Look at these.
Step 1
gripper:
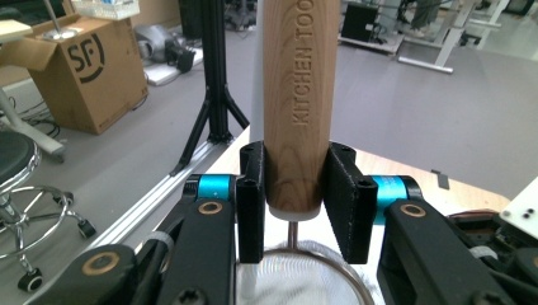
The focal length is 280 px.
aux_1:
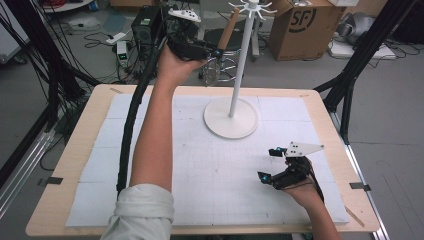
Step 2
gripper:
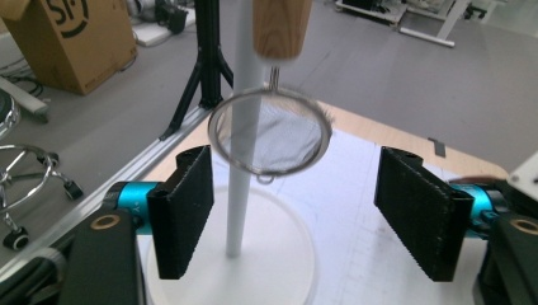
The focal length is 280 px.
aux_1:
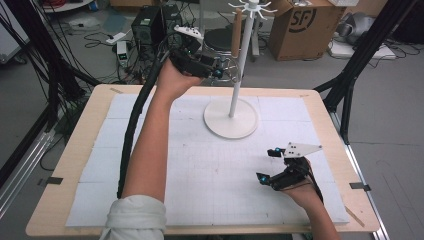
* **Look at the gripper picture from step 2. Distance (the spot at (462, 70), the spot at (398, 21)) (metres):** 0.8
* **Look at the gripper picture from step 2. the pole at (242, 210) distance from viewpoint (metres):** 0.3
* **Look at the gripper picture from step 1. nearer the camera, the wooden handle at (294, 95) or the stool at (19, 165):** wooden handle
